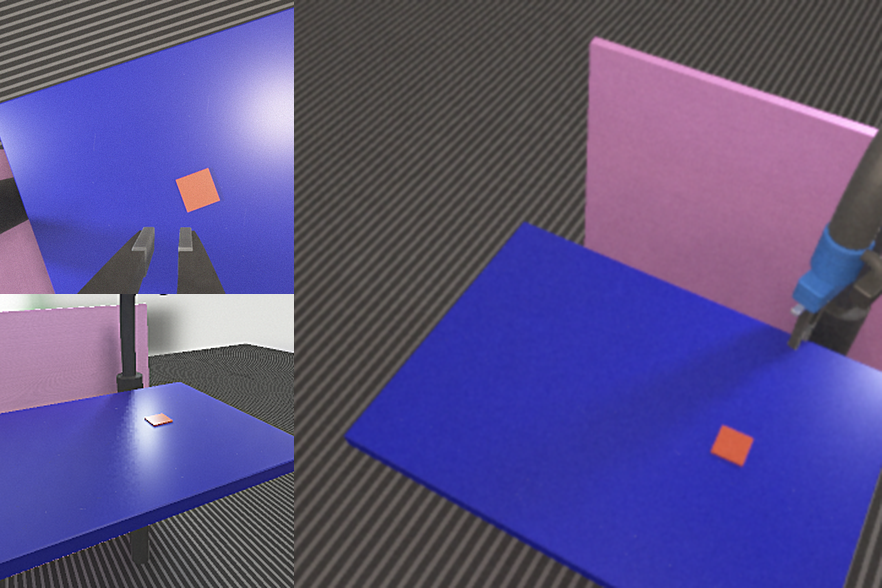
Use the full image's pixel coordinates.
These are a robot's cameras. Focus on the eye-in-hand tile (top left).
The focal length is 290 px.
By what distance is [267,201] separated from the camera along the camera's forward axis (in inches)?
15.74

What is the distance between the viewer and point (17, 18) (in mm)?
1352

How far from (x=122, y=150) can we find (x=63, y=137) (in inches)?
3.43

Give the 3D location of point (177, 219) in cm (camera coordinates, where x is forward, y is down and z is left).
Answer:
(41.6, 10.5, -4.5)

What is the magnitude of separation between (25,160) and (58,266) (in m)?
0.160

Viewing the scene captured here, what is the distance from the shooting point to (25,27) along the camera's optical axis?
134.8 centimetres

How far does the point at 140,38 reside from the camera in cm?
129.0

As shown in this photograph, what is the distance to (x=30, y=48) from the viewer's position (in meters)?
1.349

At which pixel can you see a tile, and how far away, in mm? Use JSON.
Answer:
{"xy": [197, 189], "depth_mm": 408}

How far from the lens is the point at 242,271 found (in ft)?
1.334

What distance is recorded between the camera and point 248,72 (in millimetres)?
399

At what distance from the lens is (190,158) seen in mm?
412

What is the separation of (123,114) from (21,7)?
1.195 meters

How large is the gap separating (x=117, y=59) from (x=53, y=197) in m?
0.981

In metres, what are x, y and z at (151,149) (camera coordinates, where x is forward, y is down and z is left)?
(0.418, 0.004, -0.008)
